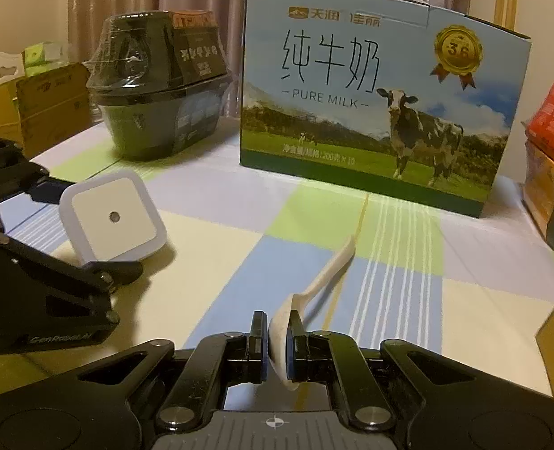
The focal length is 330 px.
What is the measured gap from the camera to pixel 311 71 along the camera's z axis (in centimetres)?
28.9

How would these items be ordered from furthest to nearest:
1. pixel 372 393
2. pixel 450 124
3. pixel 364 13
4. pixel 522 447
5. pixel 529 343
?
pixel 450 124
pixel 364 13
pixel 529 343
pixel 372 393
pixel 522 447

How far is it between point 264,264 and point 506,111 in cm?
26.3

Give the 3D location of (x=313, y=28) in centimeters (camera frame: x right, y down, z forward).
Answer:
(3.3, -18.0, 26.6)

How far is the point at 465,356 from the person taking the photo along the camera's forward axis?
173mm

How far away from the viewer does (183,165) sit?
361 millimetres

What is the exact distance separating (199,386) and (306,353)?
0.040 metres

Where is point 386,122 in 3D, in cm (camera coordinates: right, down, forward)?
(10.3, -9.7, 29.4)

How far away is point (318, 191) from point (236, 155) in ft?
0.379

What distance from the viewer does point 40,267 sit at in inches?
4.86

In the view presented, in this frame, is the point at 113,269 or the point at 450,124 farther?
the point at 450,124

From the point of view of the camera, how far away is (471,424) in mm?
47

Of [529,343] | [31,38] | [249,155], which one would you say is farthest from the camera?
[31,38]

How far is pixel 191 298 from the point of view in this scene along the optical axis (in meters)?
0.204

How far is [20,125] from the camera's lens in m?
0.740

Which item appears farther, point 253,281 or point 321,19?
point 321,19

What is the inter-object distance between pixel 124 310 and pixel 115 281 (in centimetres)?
1.9

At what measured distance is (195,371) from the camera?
0.233 ft

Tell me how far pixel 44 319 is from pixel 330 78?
0.288 meters

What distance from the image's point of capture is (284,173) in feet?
1.161

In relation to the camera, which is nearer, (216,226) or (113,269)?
(113,269)

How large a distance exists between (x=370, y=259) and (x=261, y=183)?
141mm

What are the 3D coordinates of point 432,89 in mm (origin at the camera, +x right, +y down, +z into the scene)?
(140, -124, 263)
